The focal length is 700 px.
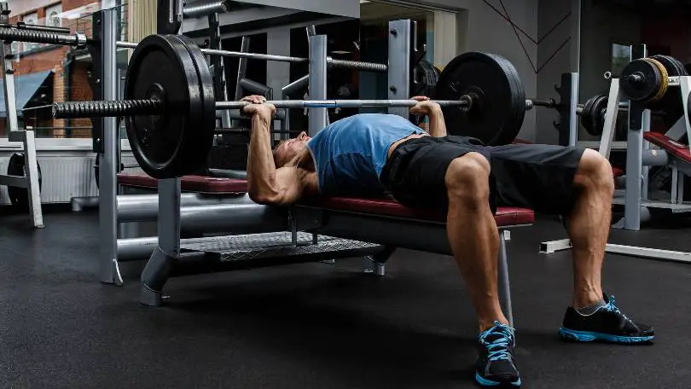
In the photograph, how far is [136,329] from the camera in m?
2.05

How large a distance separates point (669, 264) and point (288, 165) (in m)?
2.04

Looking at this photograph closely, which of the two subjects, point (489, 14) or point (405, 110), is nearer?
point (405, 110)

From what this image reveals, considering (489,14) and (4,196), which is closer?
(4,196)

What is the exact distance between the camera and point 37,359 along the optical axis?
5.72ft

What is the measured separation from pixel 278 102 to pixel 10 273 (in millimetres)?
1518

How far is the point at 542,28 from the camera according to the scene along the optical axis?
792 centimetres

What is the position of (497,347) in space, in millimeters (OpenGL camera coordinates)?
(355, -357, -1637)

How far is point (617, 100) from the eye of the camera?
434cm

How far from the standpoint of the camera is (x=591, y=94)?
7.72m

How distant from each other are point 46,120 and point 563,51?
17.3 feet

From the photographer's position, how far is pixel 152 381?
5.20 ft

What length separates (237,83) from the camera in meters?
4.74

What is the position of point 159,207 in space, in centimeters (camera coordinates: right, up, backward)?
(-64, -5, -241)

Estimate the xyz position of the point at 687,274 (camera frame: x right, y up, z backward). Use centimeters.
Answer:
(150, -35, -308)

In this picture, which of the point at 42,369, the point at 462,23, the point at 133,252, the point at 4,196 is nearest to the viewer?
the point at 42,369

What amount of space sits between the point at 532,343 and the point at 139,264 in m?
1.96

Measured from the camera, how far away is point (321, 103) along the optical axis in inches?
92.6

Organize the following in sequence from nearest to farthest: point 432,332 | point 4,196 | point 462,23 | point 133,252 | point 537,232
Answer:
point 432,332, point 133,252, point 537,232, point 4,196, point 462,23

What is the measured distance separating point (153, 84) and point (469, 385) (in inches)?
47.3

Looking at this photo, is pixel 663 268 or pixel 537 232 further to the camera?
pixel 537 232

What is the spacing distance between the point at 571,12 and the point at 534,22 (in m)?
0.48

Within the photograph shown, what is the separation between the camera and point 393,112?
3.07 m
